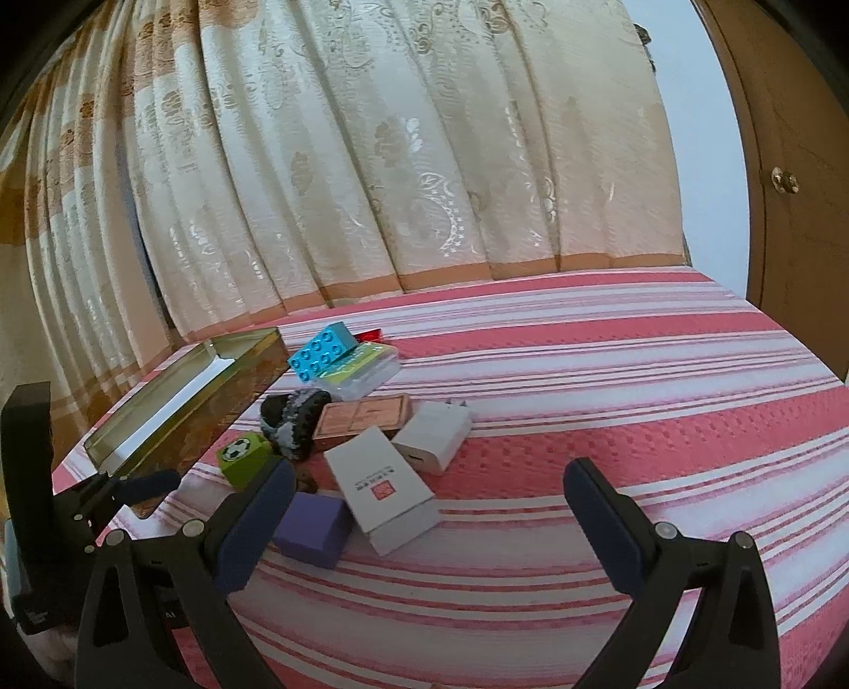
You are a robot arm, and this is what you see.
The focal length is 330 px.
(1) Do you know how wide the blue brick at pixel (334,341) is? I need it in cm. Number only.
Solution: 3.2
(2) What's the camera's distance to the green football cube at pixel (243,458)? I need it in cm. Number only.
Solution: 19.9
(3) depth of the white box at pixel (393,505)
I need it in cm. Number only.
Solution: 15.1
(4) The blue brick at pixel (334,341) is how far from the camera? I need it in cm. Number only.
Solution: 30.7
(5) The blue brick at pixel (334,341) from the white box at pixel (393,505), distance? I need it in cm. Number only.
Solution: 19.6
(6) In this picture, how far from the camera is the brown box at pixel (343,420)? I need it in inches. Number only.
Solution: 9.5
